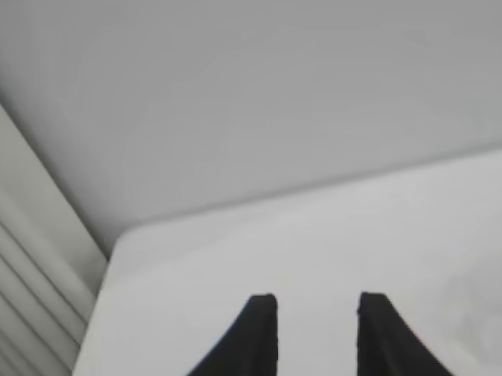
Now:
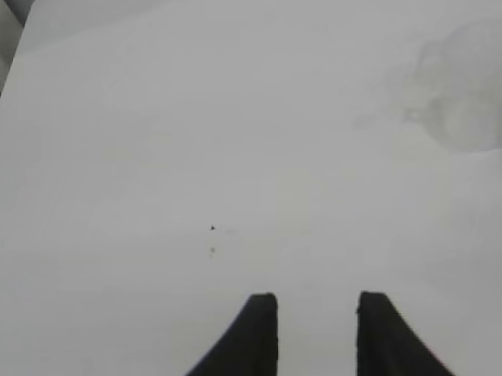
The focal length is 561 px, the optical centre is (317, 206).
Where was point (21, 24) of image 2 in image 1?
[106, 258]
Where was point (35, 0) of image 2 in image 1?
[119, 236]
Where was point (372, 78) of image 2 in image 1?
[409, 296]
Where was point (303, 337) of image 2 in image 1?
out of view
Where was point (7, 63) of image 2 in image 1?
[93, 293]
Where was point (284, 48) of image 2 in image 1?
[329, 270]
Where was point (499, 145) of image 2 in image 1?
out of view
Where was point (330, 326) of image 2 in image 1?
out of view
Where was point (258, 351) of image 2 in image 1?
on the gripper
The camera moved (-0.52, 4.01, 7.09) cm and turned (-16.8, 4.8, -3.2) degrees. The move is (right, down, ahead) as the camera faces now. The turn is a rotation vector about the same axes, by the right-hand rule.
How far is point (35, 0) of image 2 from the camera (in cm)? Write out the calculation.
In image 1: (119, 236)
Lens distortion: small
With the camera's turn undone = (119, 236) rotated by (16.8, -4.8, 3.2) degrees = (60, 53)
Shift in y = 53 - 0 = 53 px
Pixels from centre = 53 - 206 = -153 px
Depth = (focal length · move down - pixels from centre · move ahead) / shift = (561 · 4.01 - (-153) · 7.09) / 53 = (2249.61 - (-1084.77)) / 53 = 3334.38 / 53 = 62.9 cm
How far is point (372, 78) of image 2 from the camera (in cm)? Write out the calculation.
In image 1: (409, 296)
Lens distortion: small
With the camera's turn undone = (409, 296) rotated by (16.8, -4.8, 3.2) degrees = (360, 134)
Shift in y = 134 - 78 = 56 px
Pixels from centre = 134 - 206 = -72 px
Depth = (focal length · move down - pixels from centre · move ahead) / shift = (561 · 4.01 - (-72) · 7.09) / 56 = (2249.61 - (-510.48)) / 56 = 2760.09 / 56 = 49.3 cm
